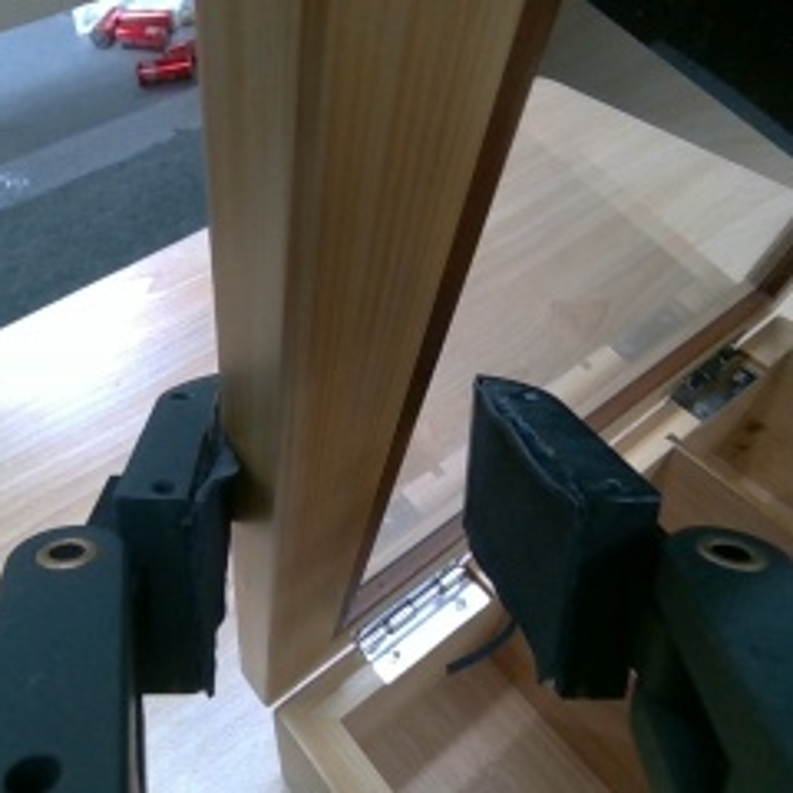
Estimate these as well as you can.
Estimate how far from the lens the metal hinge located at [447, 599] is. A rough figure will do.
8in
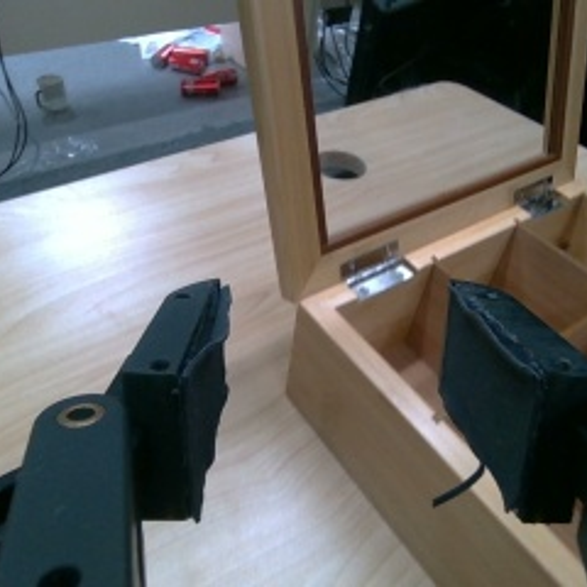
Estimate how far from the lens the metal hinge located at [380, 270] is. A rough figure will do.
11in
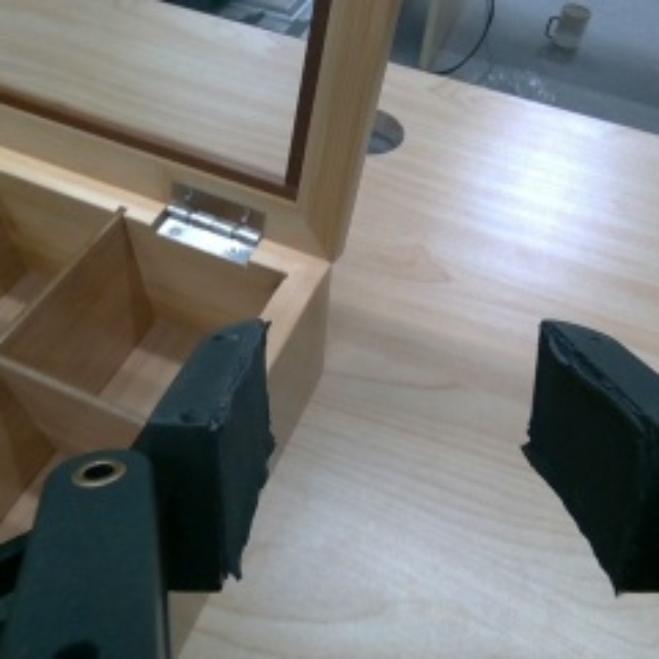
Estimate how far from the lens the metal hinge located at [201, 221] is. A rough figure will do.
9in
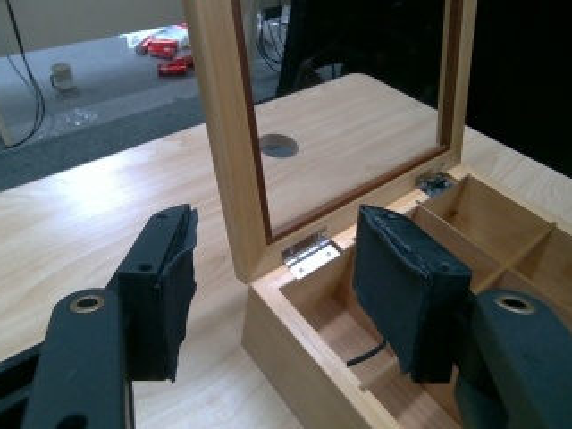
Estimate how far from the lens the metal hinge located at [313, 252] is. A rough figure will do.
10in
